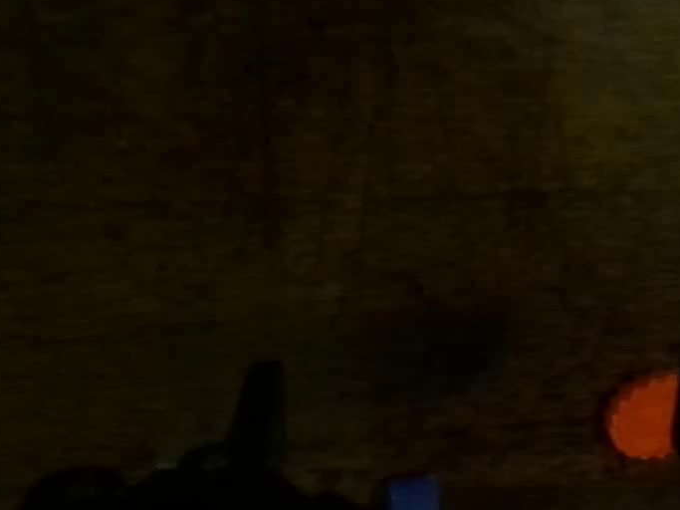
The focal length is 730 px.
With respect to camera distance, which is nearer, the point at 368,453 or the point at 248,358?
the point at 248,358

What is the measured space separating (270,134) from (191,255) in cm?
3.7

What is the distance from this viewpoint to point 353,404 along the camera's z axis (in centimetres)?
21.0

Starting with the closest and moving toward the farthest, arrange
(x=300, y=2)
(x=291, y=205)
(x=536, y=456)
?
(x=300, y=2)
(x=291, y=205)
(x=536, y=456)

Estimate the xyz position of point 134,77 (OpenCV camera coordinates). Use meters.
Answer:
(-0.044, -0.038, 0.161)

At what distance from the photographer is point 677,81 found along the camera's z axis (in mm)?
173

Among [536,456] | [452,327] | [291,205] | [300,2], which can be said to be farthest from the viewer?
[536,456]

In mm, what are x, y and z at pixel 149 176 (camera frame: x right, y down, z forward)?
(-44, -18, 171)

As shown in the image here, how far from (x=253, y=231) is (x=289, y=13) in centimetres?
5.2

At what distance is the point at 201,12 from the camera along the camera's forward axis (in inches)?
6.13

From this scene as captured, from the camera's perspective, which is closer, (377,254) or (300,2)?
(300,2)

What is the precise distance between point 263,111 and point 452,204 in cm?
5.2

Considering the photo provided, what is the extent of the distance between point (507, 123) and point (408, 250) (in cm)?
4.0

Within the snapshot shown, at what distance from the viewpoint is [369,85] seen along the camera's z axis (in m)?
0.17

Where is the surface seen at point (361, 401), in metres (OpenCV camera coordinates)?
(0.006, 0.043, 0.210)

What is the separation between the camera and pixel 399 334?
0.20m

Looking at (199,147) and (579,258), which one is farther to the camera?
(579,258)

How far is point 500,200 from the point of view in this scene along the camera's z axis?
18.3 centimetres

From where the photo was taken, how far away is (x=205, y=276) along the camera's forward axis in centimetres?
18.5

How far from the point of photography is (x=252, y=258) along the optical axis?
184 mm

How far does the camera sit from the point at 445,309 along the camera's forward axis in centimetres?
19.7

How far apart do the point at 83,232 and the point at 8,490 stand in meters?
0.09
